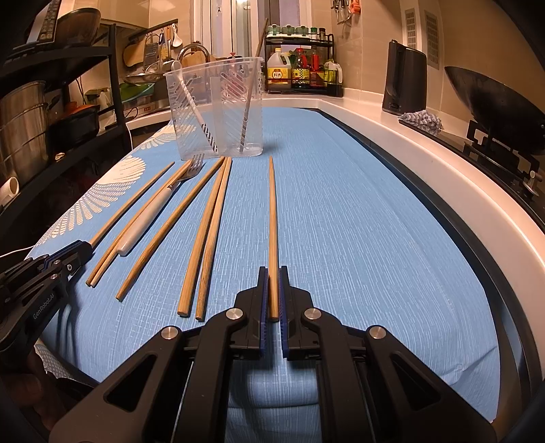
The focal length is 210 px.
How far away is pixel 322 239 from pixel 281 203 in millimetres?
61

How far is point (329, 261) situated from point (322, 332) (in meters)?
0.079

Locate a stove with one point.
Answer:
(503, 170)

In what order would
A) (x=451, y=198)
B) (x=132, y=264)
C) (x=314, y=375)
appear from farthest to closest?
1. (x=451, y=198)
2. (x=132, y=264)
3. (x=314, y=375)

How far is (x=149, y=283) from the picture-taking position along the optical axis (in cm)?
12.7

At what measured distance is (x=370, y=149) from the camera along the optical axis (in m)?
0.347

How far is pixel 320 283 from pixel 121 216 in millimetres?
221

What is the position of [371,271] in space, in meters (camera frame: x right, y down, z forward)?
(0.070, 0.034, 0.133)

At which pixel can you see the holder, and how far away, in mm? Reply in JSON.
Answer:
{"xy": [218, 109], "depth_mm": 273}

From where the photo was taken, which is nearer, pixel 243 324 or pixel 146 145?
pixel 243 324

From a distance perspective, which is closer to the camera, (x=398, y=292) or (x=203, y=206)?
(x=398, y=292)

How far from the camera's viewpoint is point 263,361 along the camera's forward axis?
0.295 feet

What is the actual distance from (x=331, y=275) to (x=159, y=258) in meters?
0.129

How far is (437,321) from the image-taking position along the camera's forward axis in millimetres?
93

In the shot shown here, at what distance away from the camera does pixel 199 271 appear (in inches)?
5.49

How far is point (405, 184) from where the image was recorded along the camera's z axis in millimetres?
248

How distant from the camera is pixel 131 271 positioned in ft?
0.423

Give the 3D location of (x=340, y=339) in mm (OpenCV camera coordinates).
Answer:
(24, 41, 63)

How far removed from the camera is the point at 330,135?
417 mm

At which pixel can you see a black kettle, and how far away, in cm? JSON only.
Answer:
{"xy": [405, 82], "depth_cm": 41.5}
